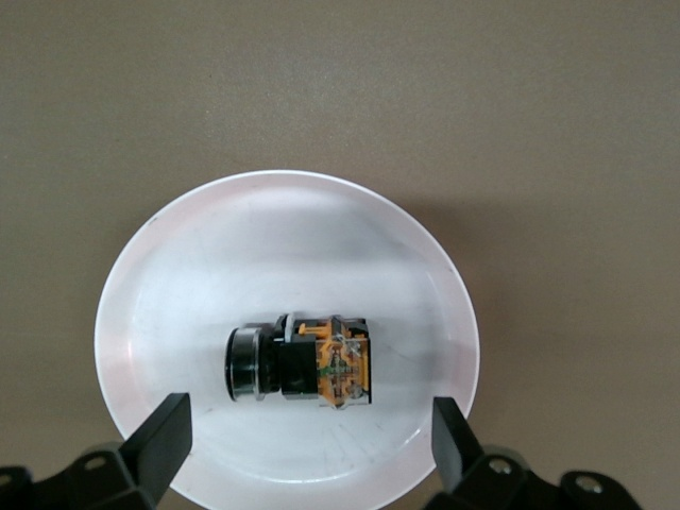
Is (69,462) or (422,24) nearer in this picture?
(422,24)

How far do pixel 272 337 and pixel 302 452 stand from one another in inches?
3.09

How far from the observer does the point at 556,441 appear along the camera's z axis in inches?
8.85

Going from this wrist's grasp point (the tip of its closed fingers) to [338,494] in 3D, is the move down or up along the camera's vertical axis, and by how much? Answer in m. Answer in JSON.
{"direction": "down", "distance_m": 0.069}

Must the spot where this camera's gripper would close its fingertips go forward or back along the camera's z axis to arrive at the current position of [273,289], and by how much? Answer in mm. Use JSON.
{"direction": "forward", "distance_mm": 45}

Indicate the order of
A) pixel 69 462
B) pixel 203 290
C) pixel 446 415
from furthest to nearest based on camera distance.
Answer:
pixel 69 462
pixel 203 290
pixel 446 415

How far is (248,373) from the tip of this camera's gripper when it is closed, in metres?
0.04

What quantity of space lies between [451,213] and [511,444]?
0.13 m

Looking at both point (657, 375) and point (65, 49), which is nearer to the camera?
point (65, 49)

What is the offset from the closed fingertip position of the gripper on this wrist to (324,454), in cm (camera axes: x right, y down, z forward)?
(0.1, 5.0, 6.3)

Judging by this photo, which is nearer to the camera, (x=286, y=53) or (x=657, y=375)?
(x=286, y=53)

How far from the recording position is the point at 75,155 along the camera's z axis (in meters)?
0.20

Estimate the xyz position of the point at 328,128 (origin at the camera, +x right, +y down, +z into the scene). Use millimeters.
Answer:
(-7, -61, 194)

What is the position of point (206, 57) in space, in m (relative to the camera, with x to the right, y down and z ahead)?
(-0.063, -0.092, 0.189)

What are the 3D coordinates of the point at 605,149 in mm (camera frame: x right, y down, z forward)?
(124, -51, 193)

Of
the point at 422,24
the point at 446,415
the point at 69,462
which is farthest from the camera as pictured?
the point at 69,462

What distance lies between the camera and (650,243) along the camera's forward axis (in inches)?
7.94

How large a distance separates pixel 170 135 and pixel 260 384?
0.12 meters

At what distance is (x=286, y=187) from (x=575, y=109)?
5.48 inches

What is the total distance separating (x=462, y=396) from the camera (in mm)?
201

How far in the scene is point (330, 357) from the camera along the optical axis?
187 mm

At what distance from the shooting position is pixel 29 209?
8.07 inches

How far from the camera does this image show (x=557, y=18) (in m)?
0.18

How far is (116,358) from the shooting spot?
0.673 feet

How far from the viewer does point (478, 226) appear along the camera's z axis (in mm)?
202

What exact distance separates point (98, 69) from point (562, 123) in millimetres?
219

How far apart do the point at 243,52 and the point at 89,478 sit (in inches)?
6.82
